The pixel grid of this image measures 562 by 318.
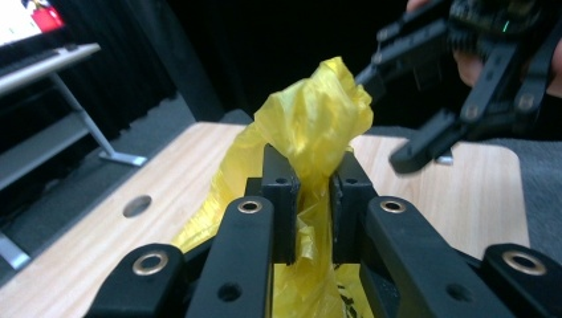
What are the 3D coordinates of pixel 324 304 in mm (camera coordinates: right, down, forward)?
(16, 54, 106)

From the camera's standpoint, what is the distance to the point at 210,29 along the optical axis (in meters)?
1.319

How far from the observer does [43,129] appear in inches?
70.61

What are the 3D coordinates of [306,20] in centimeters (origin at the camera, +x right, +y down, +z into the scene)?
(8.9, -48.2, 99.6)

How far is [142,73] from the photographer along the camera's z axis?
2.408 meters

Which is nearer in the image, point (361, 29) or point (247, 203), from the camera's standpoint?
point (247, 203)

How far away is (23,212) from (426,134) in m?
2.368

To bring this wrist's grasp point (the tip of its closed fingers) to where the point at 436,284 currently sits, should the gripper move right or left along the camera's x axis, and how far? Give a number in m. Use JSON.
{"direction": "right", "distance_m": 0.019}

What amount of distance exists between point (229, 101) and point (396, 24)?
147.7 centimetres

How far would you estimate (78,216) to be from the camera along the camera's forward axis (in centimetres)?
161.8

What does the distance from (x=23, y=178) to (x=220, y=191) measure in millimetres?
2281

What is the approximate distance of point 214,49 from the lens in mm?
1403

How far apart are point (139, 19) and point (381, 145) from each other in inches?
53.58

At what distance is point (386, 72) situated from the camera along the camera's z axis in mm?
200

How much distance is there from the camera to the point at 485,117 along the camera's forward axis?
146 mm

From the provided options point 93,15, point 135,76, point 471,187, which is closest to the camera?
point 471,187

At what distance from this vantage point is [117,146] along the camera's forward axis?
2174mm

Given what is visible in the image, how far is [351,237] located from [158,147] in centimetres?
213.0

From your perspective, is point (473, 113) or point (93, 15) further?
point (93, 15)

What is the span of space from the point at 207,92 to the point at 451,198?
1.419 meters

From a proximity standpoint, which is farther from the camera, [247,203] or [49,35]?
[49,35]

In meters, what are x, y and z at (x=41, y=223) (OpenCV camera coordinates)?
(-1.383, 0.370, 1.648)

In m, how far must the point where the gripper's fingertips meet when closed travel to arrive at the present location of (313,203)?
0.014

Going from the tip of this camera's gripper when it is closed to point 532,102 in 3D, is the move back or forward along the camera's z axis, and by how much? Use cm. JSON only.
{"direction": "forward", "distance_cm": 2.2}

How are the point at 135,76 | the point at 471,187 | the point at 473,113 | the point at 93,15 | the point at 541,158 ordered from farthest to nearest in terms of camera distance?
the point at 135,76 → the point at 93,15 → the point at 541,158 → the point at 471,187 → the point at 473,113

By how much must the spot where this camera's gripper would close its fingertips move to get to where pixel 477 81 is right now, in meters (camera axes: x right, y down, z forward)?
(0.096, -0.049, 0.039)

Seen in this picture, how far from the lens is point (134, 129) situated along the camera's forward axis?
2.361 meters
